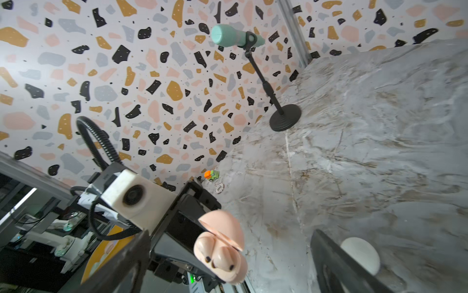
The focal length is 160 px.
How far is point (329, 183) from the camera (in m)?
0.360
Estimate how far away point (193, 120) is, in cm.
67.3
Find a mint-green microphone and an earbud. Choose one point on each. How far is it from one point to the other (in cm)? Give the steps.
Mint-green microphone: at (226, 37), depth: about 38.9 cm
Earbud: at (223, 261), depth: about 12.2 cm
Offset across the image: about 32.0 cm
Depth offset = 38.9 - 12.2 = 26.7 cm
Straight-line distance = sqrt(offset across the image^2 + depth offset^2) = sqrt(32.0^2 + 26.7^2) = 41.7 cm
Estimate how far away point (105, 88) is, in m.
0.538
